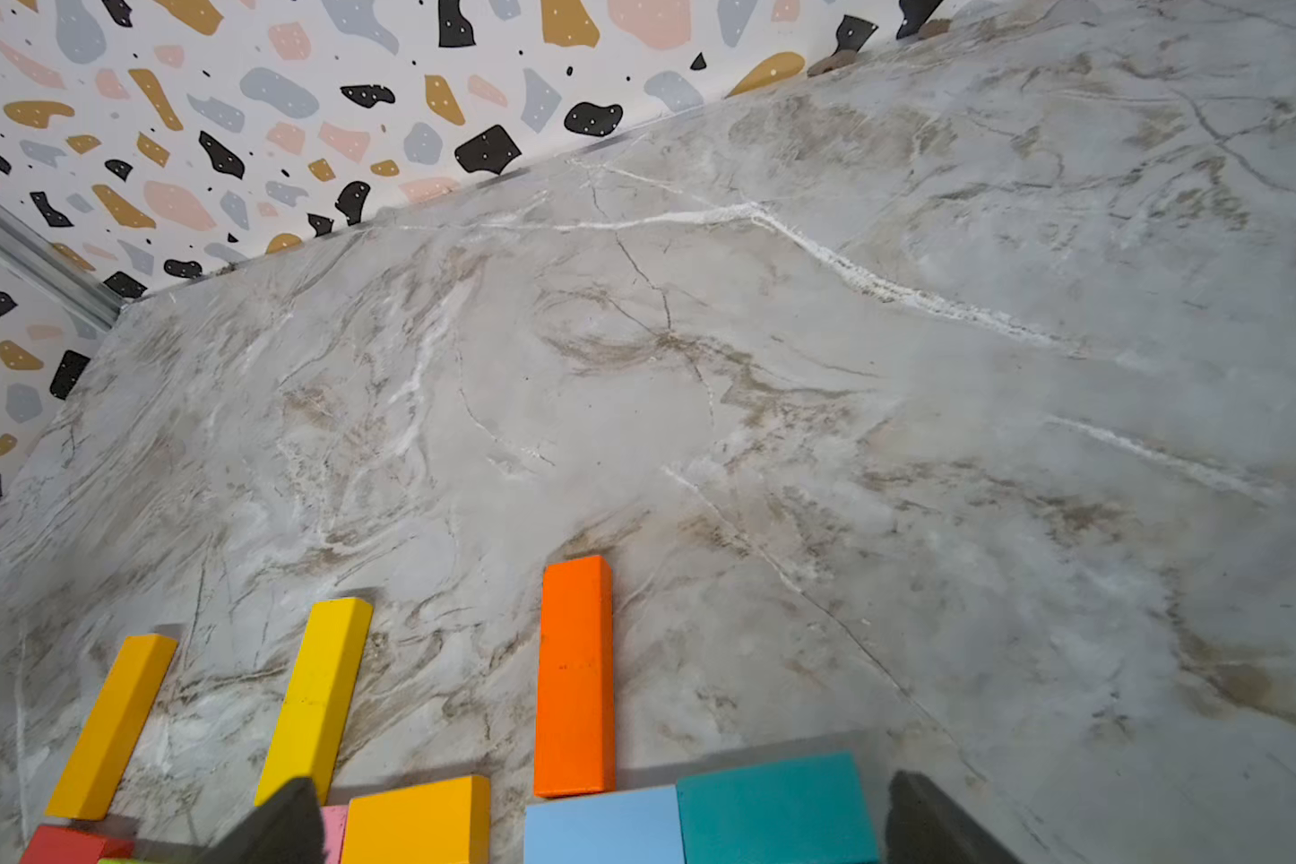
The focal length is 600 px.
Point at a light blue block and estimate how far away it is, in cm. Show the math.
Position in the image: (599, 842)
Opposite edges: (524, 855), (680, 836)
Apparent size = sqrt((680 - 524)^2 + (855 - 836)^2) = 157 px
Real size ≈ 5.8 cm
Distance from the camera = focal length * real size / apparent size = 600 * 5.8 / 157 = 22.2 cm
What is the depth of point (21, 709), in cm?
39.3
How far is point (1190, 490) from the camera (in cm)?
21.0
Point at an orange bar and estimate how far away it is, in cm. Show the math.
Position in the image: (575, 663)
Opposite edges: (539, 675), (612, 675)
Apparent size = 612 - 539 = 73 px
Real size ≈ 3.1 cm
Distance from the camera = focal length * real size / apparent size = 600 * 3.1 / 73 = 25.5 cm
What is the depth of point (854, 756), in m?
0.210
